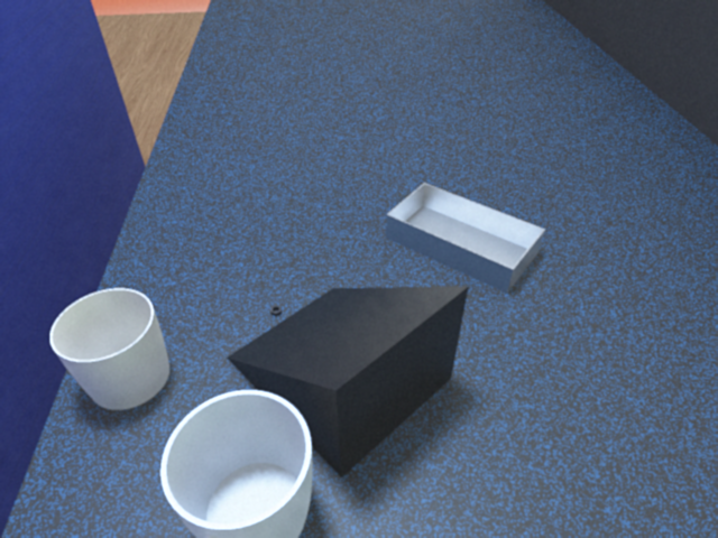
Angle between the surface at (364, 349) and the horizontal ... 36°
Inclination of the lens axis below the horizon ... 43°
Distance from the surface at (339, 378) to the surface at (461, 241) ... 0.303 metres
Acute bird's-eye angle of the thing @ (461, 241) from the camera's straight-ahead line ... 53°
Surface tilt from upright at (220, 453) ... 7°
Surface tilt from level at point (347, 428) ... 90°
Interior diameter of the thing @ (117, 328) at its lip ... 0.072 metres
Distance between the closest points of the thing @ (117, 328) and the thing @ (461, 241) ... 0.258 metres
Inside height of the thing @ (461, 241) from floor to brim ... 0.031 metres
